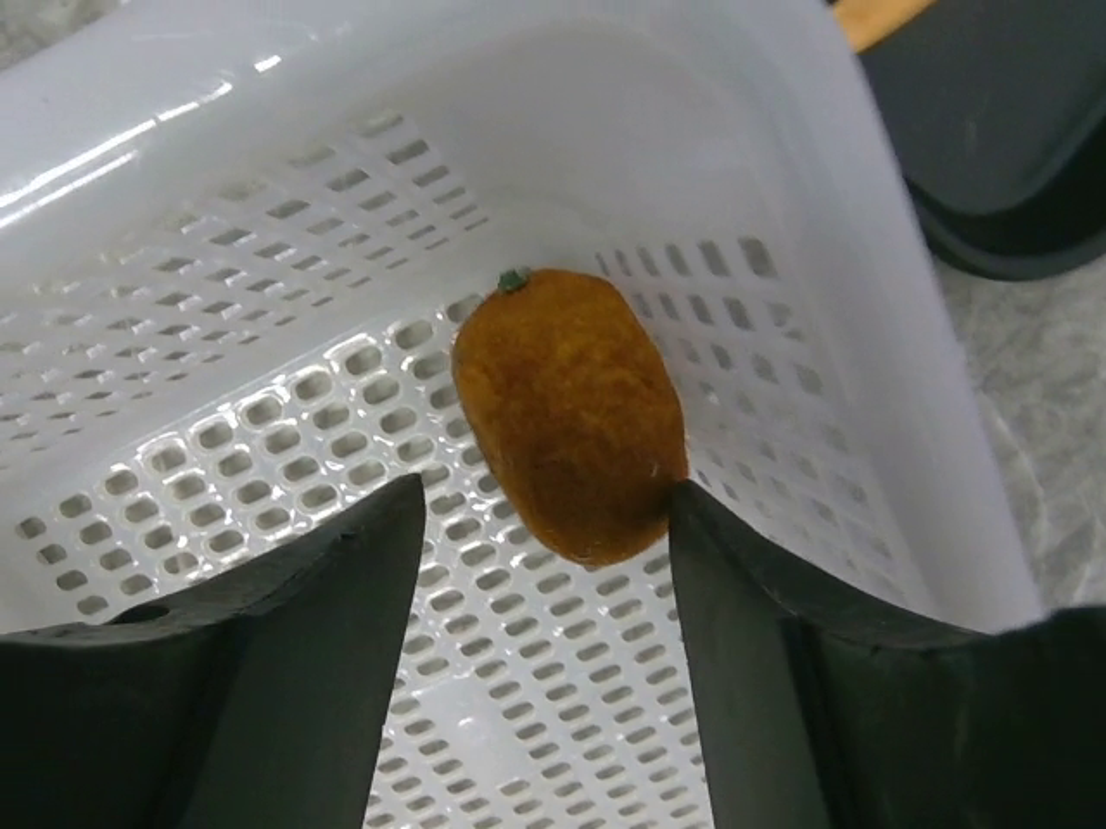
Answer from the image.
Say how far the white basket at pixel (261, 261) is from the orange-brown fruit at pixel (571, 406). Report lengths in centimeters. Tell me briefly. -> Approximately 6.2 centimetres.
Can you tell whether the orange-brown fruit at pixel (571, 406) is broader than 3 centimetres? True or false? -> True
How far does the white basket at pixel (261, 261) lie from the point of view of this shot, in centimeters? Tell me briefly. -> The camera is 11.8 centimetres from the white basket at pixel (261, 261).
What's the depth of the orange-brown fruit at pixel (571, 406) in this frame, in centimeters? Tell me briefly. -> The depth is 13.4 centimetres.
